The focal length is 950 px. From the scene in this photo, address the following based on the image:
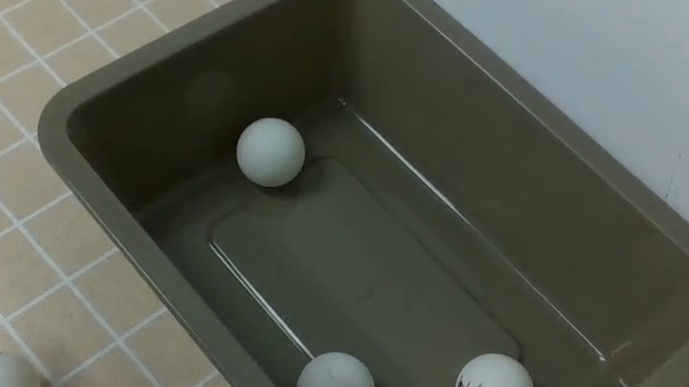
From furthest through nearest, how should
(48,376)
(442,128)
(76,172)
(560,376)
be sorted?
1. (442,128)
2. (560,376)
3. (48,376)
4. (76,172)

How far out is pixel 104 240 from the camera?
540mm

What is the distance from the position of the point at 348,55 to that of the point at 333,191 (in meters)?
0.085

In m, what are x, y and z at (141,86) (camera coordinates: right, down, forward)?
(-0.106, -0.056, 0.503)

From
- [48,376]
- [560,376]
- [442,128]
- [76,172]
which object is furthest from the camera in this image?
[442,128]

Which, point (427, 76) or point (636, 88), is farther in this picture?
point (427, 76)

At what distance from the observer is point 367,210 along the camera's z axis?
0.569 meters

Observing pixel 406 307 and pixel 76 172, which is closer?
pixel 76 172

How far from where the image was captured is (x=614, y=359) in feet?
1.713

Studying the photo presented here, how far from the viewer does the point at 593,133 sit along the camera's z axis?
0.509 metres

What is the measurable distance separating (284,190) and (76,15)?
19.3 centimetres

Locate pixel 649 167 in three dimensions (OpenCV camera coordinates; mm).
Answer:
(153, -13, 489)

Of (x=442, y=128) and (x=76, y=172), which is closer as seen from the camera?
(x=76, y=172)

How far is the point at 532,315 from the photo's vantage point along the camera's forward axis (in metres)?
0.541

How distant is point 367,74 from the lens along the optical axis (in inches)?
23.21

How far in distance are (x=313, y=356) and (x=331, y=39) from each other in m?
0.196

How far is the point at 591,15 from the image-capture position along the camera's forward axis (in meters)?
0.469

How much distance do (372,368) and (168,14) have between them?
11.22 inches

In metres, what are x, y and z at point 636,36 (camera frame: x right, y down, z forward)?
(0.135, -0.072, 0.454)

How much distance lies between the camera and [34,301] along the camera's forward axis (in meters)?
0.512

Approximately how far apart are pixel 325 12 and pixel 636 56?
18.8 cm

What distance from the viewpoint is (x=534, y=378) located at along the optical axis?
519mm

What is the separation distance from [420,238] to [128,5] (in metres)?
0.256
